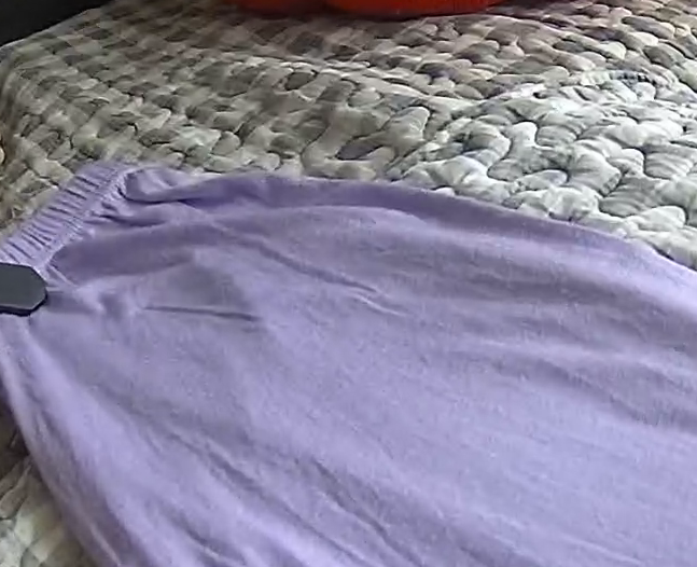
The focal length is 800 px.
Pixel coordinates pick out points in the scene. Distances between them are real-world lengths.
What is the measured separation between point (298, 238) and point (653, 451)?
136 millimetres

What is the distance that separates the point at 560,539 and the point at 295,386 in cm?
8.1

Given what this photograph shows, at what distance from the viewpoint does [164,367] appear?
22.9 cm

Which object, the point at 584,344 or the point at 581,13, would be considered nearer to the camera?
the point at 584,344

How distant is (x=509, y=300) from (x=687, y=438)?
0.214ft

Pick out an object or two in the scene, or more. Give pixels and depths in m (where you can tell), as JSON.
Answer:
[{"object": "grey checked quilt", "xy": [570, 74]}, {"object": "lavender garment", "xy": [518, 417], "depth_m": 0.190}]

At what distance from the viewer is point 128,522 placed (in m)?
0.182

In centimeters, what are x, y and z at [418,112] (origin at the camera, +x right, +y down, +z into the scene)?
(2.8, -7.4, 34.2)

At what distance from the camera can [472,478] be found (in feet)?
0.582

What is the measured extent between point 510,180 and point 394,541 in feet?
0.502

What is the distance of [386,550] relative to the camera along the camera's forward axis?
0.543ft

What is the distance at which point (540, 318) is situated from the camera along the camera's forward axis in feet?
0.698

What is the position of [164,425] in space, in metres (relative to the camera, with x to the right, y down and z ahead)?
(-0.049, 0.036, 0.208)

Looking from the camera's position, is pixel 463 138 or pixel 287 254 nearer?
pixel 287 254

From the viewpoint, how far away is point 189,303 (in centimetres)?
25.7

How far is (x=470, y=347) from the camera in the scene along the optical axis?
0.211m

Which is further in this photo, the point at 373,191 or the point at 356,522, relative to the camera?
the point at 373,191

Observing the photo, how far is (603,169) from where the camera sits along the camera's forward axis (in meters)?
0.269
